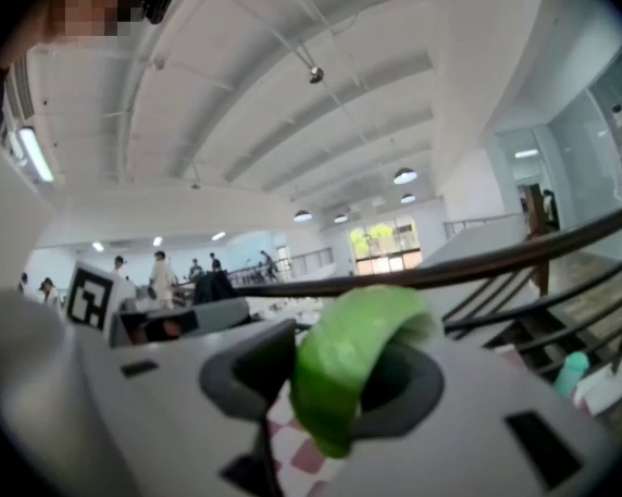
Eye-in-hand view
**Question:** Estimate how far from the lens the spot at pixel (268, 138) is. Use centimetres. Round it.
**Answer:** About 323 centimetres from the camera.

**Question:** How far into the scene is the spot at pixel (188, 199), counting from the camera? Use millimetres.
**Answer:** Depth: 3769 millimetres.

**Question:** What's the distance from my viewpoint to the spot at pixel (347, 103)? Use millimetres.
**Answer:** About 2348 millimetres.

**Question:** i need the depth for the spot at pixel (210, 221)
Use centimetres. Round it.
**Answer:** I'd estimate 420 centimetres.

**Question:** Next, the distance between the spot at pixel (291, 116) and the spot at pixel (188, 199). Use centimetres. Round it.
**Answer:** Estimated: 336 centimetres.

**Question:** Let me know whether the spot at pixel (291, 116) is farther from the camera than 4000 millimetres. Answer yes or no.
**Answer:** no

